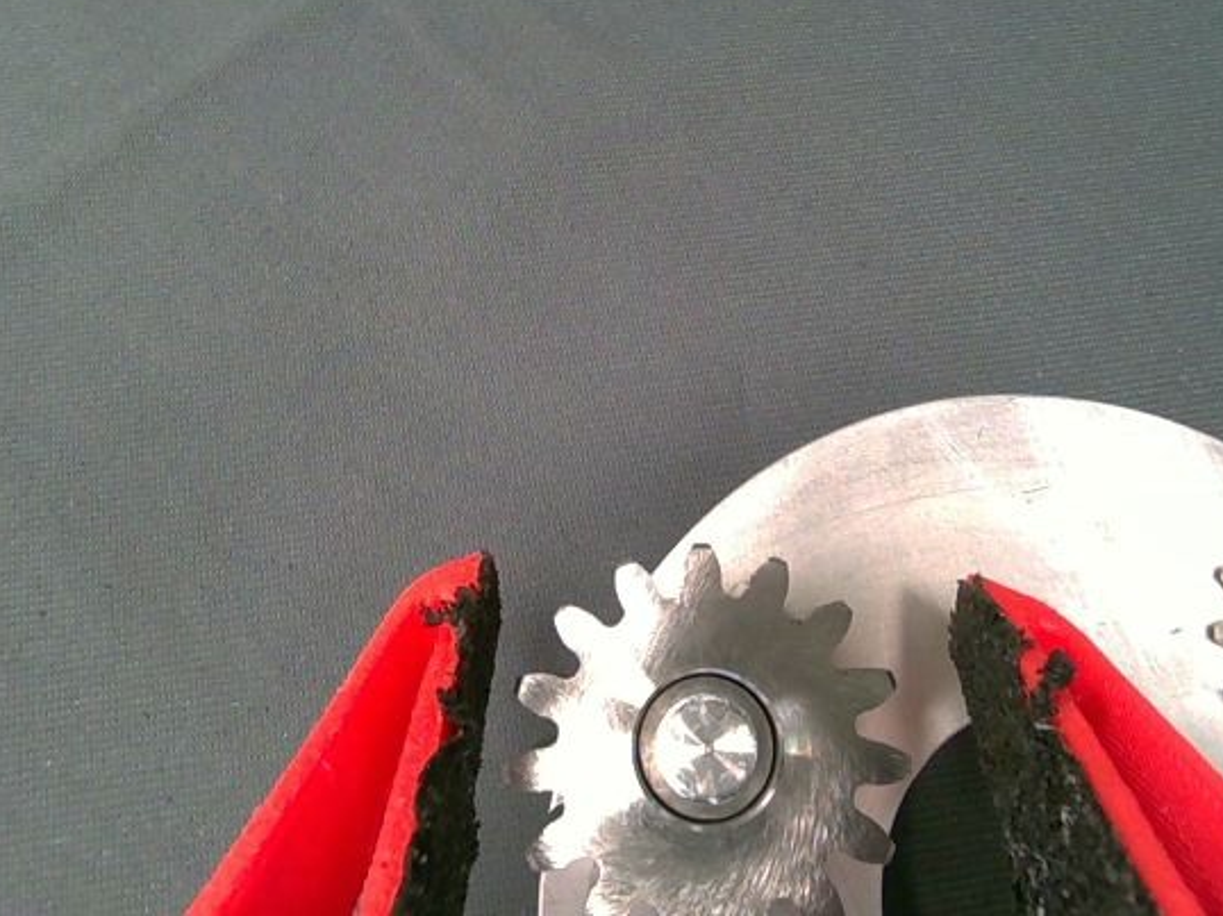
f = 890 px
Printed on a clear overhead transparency and flipped over, which side of the carrier pin would the disc show up on, left or right?
left
If someone wrongly assumed the disc and the carrier pin were equally far from the camera, would they overestimate or underestimate how big the carrier pin is compared with the disc?
overestimate
In the OpenGL convention, where the camera looks down the negative z axis, which object has a z value nearer to zero, the disc or the carrier pin?
the carrier pin
If the disc were moved to the other side of the carrier pin, which way would it travel in the picture, right or left?
left
